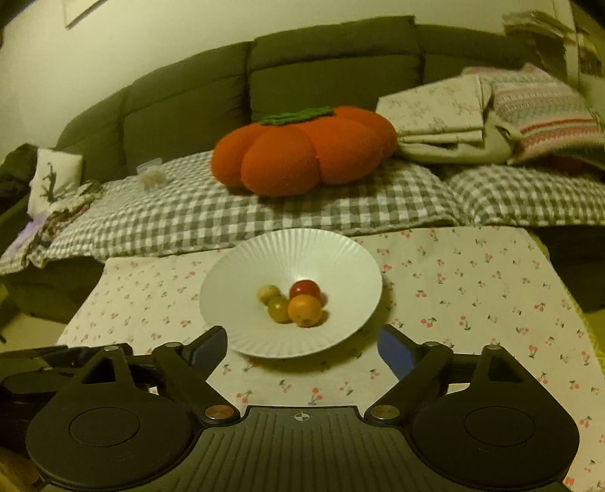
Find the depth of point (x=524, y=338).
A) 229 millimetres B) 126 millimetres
A)
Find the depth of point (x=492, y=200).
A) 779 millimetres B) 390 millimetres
B)
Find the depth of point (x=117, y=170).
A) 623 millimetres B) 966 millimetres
B)
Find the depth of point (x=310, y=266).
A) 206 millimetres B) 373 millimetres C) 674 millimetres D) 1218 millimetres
B)
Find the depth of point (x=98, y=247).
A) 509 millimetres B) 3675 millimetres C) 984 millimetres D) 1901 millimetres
A)
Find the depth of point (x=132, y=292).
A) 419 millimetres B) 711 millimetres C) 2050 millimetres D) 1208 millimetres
A)
